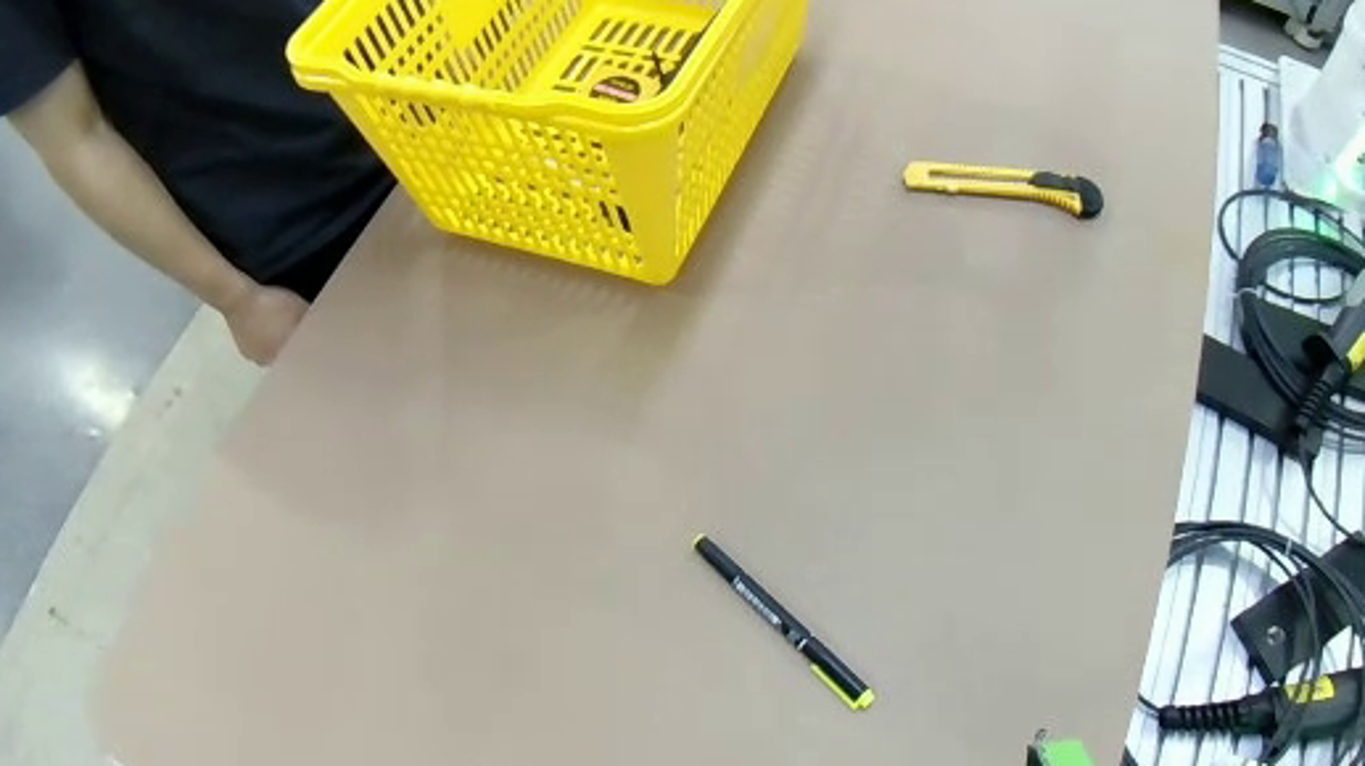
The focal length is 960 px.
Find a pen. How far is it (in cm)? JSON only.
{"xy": [782, 619], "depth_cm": 51.4}
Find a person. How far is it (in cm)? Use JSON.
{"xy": [125, 33], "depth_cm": 58.5}
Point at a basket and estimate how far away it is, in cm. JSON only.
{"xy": [576, 46], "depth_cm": 73.7}
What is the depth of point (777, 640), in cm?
51.6
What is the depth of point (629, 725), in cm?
50.2
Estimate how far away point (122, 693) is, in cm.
52.8
